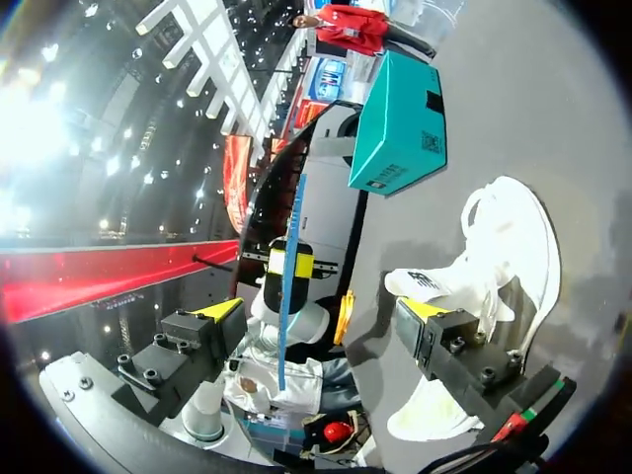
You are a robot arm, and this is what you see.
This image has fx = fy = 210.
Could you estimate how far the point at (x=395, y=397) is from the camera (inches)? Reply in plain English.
The z-distance from the camera to the point at (x=395, y=397) is 12 inches.
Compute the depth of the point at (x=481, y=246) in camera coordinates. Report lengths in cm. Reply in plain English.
The point at (x=481, y=246) sits 14 centimeters from the camera.
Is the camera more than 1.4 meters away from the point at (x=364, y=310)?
no
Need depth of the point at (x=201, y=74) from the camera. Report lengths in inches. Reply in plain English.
Looking through the camera, the point at (x=201, y=74) is about 165 inches away.
